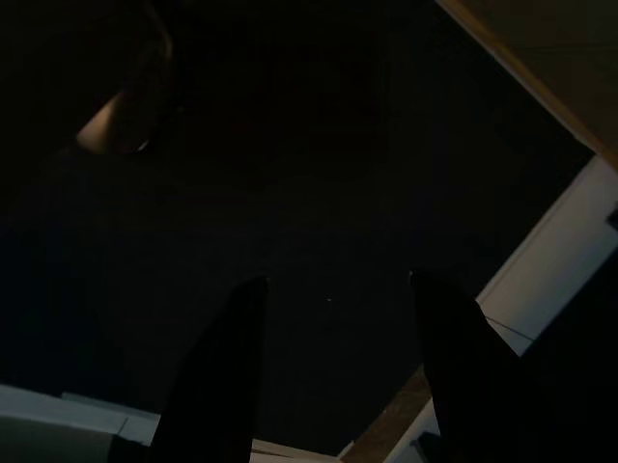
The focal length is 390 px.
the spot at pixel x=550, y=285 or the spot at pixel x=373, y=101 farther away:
the spot at pixel x=550, y=285
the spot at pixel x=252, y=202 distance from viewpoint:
69 centimeters
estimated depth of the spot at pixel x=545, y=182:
80 centimeters
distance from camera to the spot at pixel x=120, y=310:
73 centimeters
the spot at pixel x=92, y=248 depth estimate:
67 centimeters
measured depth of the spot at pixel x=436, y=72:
65 centimeters
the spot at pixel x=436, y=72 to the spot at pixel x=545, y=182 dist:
35 centimeters
